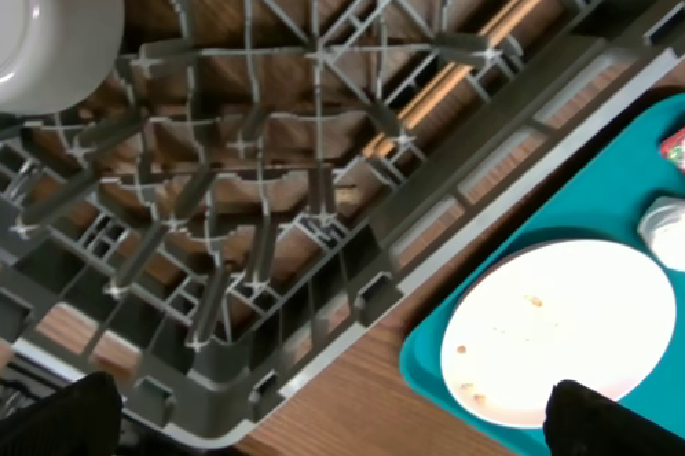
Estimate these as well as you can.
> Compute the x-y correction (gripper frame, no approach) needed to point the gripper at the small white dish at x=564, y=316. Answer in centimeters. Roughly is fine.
19 cm right, 14 cm down
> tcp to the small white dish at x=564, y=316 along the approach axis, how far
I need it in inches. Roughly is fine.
about 9 in
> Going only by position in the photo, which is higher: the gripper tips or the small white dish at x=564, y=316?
the small white dish at x=564, y=316
